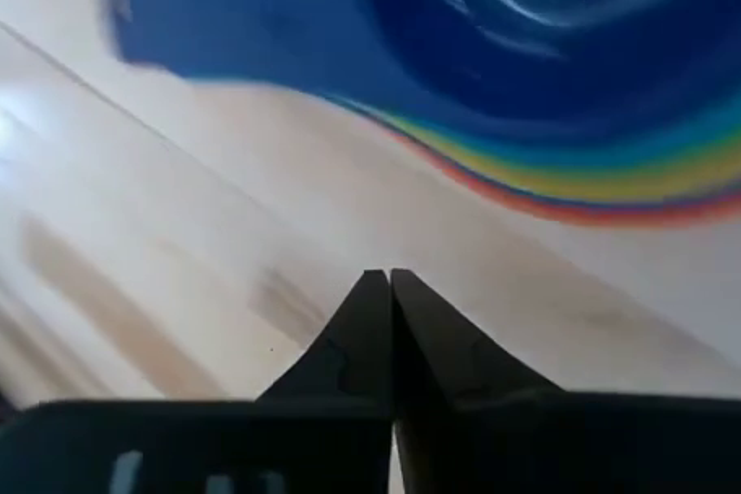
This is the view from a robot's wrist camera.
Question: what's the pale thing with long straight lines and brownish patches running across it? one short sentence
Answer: it's a wooden surface, like a tabletop or floor.

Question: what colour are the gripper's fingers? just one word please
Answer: black

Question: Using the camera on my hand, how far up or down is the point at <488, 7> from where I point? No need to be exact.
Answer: Up: 2 in

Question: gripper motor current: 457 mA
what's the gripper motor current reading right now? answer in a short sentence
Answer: the gripper motor current is 457 mA.

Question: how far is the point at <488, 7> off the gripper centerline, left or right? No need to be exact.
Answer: Right: 1 in

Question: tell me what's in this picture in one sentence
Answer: a black gripper is pointing at a pale wooden surface, with a shiny blue object with rainbow-coloured edges at the top right.

